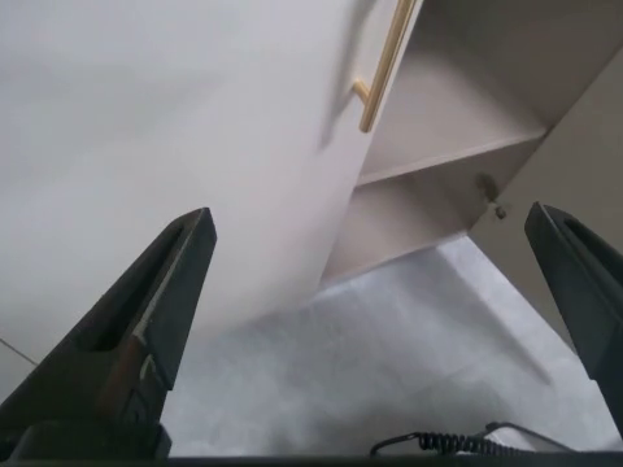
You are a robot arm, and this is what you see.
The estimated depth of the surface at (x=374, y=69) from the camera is 36.5 centimetres.
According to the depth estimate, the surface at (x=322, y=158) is 43.7 centimetres from the camera.
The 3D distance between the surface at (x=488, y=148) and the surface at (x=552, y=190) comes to 16.2 centimetres.
